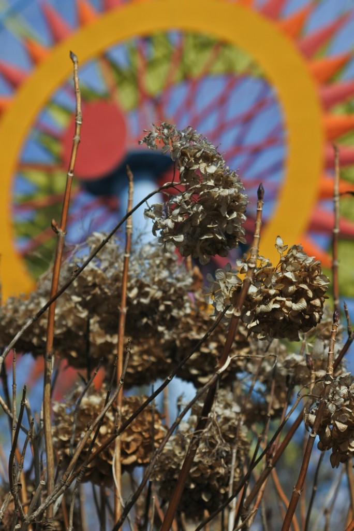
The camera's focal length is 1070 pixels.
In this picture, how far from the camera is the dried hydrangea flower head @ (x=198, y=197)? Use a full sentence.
From where the picture was taken, the dried hydrangea flower head @ (x=198, y=197) is about 116.2 cm away.
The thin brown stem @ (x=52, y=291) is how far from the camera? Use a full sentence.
In this image, the depth of the thin brown stem @ (x=52, y=291) is roughly 119.8 cm.
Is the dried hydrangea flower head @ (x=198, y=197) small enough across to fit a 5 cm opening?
No.
